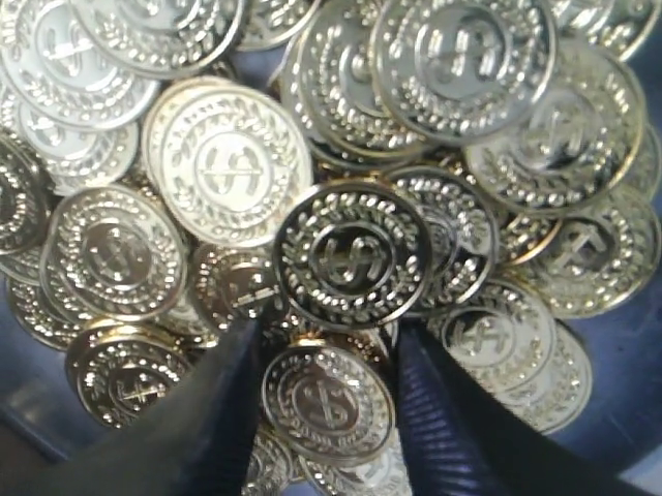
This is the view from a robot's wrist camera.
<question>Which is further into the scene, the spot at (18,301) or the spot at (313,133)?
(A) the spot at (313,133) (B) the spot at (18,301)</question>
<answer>(B)</answer>
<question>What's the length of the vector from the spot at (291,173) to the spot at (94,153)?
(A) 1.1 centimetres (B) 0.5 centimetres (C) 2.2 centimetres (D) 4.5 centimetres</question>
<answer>(D)</answer>
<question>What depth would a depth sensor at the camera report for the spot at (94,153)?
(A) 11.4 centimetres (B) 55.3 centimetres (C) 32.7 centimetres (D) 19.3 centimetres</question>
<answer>(A)</answer>
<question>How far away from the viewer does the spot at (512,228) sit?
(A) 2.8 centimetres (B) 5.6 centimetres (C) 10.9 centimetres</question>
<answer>(C)</answer>
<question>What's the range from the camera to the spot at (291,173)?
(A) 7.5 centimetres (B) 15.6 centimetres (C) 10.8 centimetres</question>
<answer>(C)</answer>
